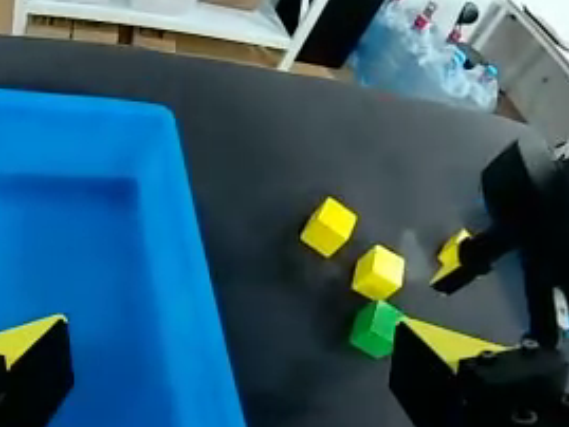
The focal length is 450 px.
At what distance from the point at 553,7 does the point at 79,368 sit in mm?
3508

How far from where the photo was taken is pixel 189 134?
1.232ft

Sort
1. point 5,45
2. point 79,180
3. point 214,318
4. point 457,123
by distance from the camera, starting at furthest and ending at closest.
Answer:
1. point 457,123
2. point 5,45
3. point 79,180
4. point 214,318

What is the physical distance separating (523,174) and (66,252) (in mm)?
267

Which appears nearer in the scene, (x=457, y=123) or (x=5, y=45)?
(x=5, y=45)

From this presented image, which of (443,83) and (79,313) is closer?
(79,313)

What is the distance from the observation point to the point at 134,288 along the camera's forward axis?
270mm

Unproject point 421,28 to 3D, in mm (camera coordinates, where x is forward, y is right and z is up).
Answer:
(1851, 651, 824)

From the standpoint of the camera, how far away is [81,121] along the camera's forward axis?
0.831 ft

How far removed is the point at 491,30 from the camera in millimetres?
2627

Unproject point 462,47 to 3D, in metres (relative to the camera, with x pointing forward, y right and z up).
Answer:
(2.001, 0.913, 0.799)

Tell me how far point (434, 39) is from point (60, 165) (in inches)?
77.66

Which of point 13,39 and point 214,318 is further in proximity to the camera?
point 13,39

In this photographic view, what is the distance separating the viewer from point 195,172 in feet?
1.163

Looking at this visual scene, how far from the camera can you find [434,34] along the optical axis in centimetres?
190.9

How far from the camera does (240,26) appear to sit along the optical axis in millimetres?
1629

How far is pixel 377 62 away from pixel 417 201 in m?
1.610

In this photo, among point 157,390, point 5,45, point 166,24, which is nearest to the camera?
point 157,390

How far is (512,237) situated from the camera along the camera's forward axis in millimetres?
213

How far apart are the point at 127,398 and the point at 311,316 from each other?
150 mm

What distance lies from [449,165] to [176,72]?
367mm

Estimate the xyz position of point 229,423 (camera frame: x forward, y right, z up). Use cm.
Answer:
(18.7, -2.2, -9.7)

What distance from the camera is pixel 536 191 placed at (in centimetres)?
19.6
